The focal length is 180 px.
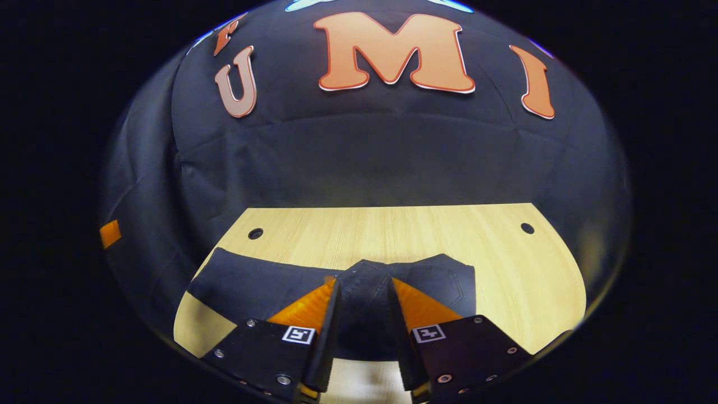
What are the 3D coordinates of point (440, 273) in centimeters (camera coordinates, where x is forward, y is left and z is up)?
(29.6, -15.2, -14.3)

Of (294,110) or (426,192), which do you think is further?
(426,192)

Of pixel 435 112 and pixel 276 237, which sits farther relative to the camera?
pixel 276 237

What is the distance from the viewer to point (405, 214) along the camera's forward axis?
53.0cm

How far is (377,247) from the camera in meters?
0.425

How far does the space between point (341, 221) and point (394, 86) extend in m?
0.431

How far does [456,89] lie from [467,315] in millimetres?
513

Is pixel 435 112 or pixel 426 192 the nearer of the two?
pixel 435 112

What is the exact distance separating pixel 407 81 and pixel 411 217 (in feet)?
1.351

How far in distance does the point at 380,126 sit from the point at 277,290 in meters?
0.466

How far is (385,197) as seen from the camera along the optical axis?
0.534 metres

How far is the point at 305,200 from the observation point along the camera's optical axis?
58.1 cm

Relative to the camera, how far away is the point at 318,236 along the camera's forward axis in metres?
0.478

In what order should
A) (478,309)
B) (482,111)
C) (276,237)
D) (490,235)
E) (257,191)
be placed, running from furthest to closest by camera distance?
(257,191) > (276,237) > (490,235) > (482,111) > (478,309)

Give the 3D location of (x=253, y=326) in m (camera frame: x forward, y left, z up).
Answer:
(0.060, 0.054, -0.070)

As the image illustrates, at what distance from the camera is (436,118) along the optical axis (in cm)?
33.9

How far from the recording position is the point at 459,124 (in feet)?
1.103

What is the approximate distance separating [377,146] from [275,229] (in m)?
0.409

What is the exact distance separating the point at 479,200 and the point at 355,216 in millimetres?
413

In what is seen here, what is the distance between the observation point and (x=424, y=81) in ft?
0.906

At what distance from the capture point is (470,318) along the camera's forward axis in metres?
0.064

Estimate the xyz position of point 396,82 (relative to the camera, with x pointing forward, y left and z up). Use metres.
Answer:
(0.292, -0.079, 0.302)

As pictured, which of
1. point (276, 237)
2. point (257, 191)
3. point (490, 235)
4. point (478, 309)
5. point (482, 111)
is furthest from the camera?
point (257, 191)
